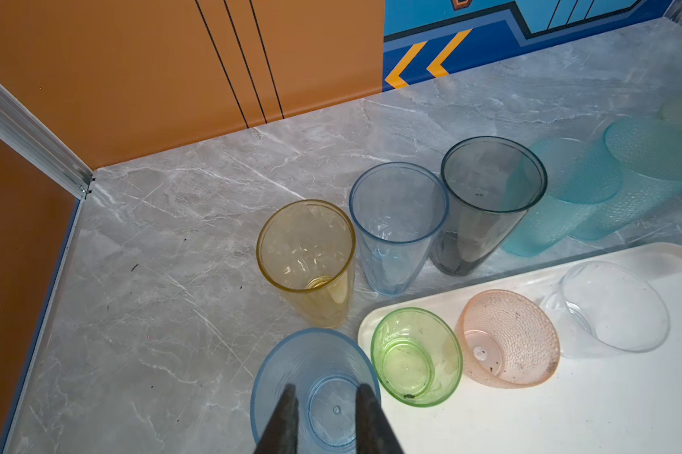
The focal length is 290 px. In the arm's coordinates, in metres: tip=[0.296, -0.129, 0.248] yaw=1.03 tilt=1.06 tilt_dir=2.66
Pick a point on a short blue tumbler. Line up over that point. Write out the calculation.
Short blue tumbler: at (329, 419)
Going straight down, the gripper lands at: (351, 431)
Error right in the image ≈ -0.022 m
Error up in the image ≈ 0.010 m
Image right, in the arm's axes = (cos(yaw), sin(yaw)) = (cos(1.03), sin(1.03)) = (0.515, 0.857)
Image up, in the arm's axes = (-sin(yaw), cos(yaw)) = (-0.857, 0.515)
Move = error right * image right + error up * image up = -0.022 * (0.515, 0.857) + 0.010 * (-0.857, 0.515) = (-0.020, -0.014) m
New position = tip + move = (0.296, -0.129) + (-0.020, -0.014) = (0.276, -0.143) m
Distance to move = sqrt((-0.020)^2 + (-0.014)^2) = 0.024 m
Lined up before moving (within 0.02 m)? 0.024 >= 0.02, so no
